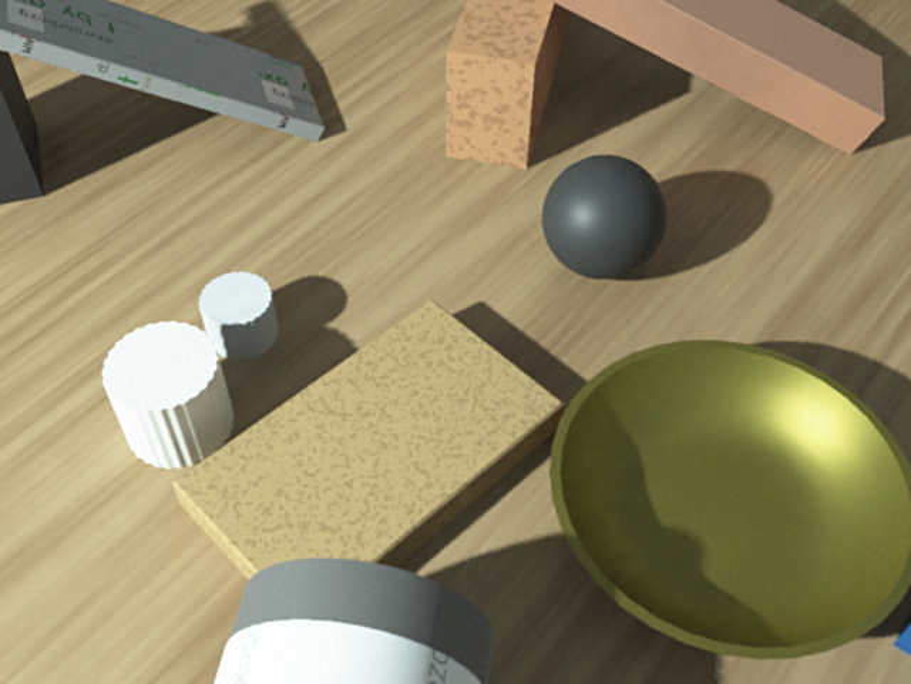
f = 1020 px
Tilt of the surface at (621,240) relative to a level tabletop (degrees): 67
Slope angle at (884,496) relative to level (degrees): 53
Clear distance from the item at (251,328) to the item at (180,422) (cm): 1.2
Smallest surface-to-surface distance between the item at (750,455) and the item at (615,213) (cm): 3.8
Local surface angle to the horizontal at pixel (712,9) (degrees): 22
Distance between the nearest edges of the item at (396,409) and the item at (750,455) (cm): 1.0
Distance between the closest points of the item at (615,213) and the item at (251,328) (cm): 9.5
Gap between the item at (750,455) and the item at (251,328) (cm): 10.3
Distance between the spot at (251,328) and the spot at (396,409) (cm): 5.7
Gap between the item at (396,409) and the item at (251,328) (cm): 2.9
